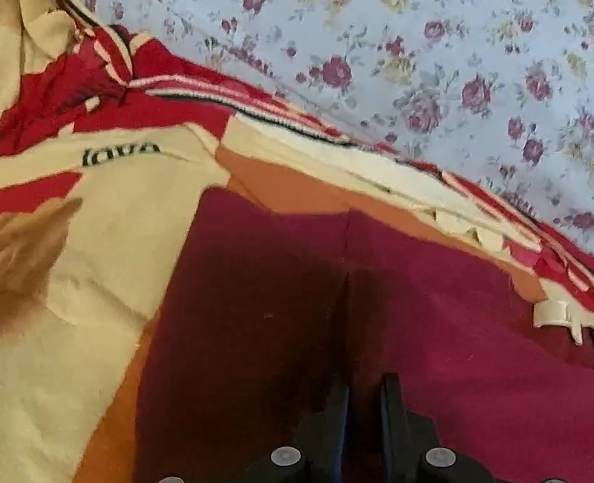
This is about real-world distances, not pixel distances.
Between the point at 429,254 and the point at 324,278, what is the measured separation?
0.074 m

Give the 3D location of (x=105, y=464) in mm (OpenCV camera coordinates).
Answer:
(-73, 75, 104)

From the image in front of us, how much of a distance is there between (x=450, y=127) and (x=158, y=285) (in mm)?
246

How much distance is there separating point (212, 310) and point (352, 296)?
57 millimetres

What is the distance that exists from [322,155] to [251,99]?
0.264ft

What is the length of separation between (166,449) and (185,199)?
5.10 inches

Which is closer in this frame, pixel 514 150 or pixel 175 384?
pixel 175 384

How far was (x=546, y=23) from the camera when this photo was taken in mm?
236

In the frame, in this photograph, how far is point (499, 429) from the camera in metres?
0.124

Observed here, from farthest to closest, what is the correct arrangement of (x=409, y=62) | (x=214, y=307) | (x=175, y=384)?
(x=409, y=62)
(x=214, y=307)
(x=175, y=384)

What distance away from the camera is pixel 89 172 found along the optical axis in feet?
0.633

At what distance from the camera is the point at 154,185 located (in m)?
0.195

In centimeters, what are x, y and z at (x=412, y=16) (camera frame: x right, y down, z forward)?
(8.1, -18.4, 24.9)

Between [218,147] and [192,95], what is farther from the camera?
[192,95]

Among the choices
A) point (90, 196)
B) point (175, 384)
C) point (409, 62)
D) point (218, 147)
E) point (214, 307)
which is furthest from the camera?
point (409, 62)

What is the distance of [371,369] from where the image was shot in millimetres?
124

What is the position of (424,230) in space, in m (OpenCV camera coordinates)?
(0.084, -0.008, 0.239)

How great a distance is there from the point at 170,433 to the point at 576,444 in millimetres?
174

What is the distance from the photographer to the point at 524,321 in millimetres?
199

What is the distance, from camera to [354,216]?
7.64 inches

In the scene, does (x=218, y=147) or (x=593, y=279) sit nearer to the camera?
(x=218, y=147)

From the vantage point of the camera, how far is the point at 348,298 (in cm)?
15.1

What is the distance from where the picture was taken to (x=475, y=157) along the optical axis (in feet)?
0.924
